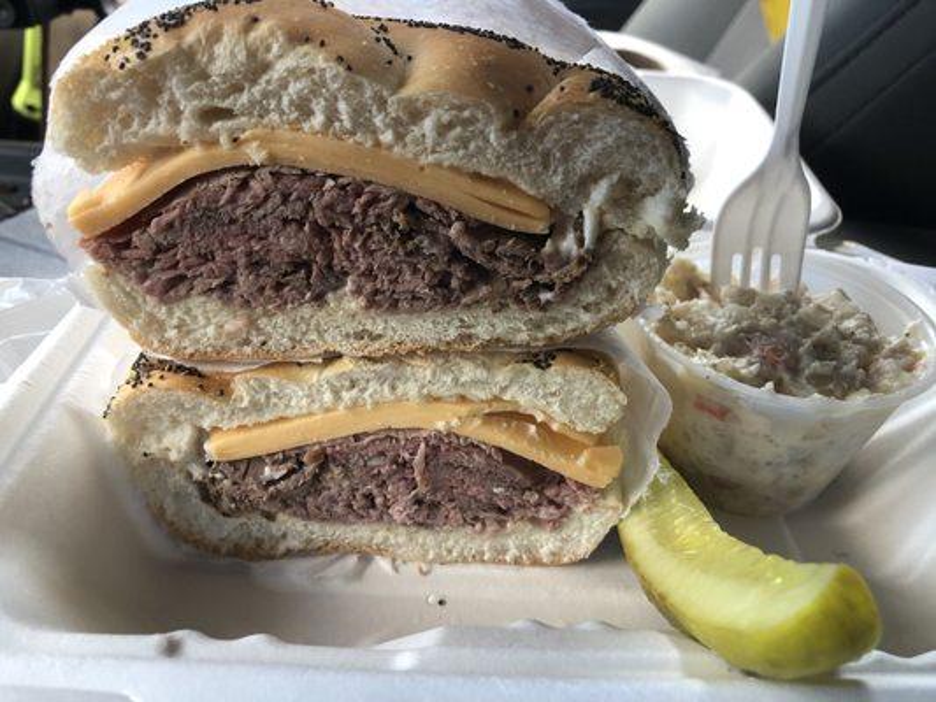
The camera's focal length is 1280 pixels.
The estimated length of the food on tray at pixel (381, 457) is 11 centimeters.
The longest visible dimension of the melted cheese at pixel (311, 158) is 9 centimeters.
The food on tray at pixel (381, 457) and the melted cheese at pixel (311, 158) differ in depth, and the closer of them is the melted cheese.
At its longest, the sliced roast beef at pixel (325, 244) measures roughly 10 centimeters.
